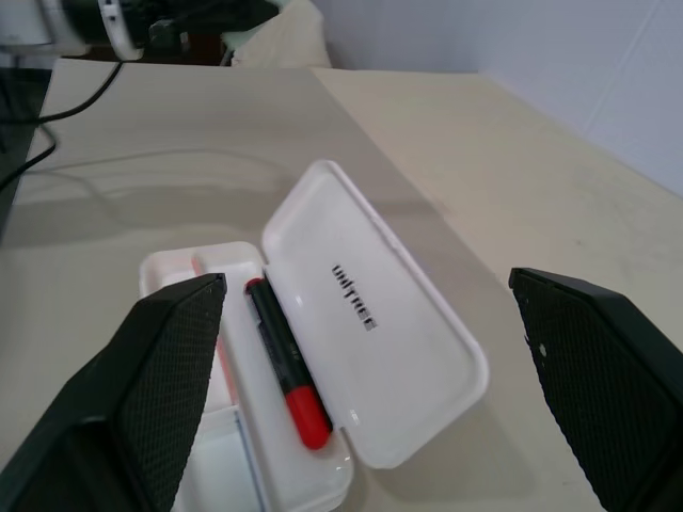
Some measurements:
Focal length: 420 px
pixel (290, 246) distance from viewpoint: 31.3 centimetres
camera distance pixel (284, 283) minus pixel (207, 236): -5.5 centimetres
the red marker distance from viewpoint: 25.5 centimetres
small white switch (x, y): Not found
